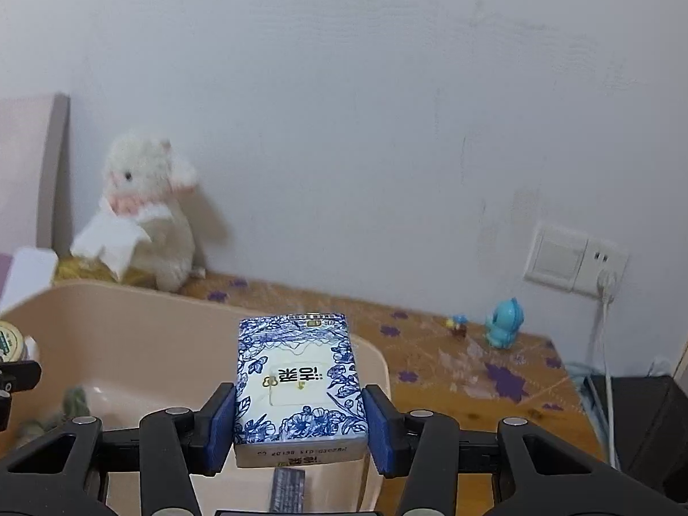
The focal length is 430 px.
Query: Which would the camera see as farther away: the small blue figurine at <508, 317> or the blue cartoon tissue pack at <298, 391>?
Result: the small blue figurine
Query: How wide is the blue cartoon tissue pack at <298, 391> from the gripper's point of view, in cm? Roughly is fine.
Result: 4 centimetres
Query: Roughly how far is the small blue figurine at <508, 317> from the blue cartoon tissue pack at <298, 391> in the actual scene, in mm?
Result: 506 millimetres
